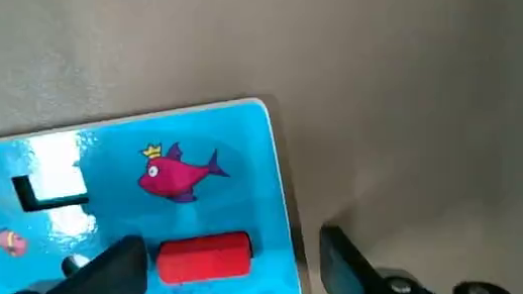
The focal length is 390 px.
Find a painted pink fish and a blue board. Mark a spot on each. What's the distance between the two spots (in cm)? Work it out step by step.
Painted pink fish: at (175, 171), depth ≈ 13.7 cm
Blue board: at (167, 138), depth ≈ 13.4 cm
Difference across the image ≈ 1.2 cm
Depth difference = 13.7 - 13.4 = 0.3 cm
Straight-line distance = √(difference across the image² + depth difference²) = √(1.2² + 0.3²) = 1.2 cm
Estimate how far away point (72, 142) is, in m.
0.14
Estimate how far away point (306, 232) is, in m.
0.15
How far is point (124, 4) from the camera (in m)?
0.12
